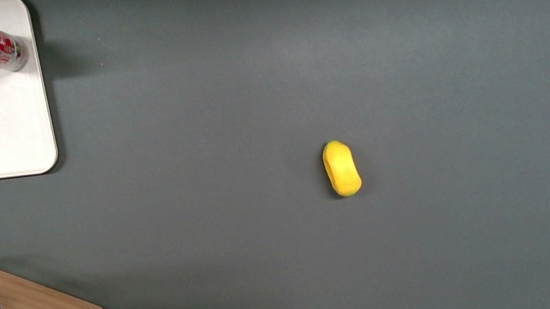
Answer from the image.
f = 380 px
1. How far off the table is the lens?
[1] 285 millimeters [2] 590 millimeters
2
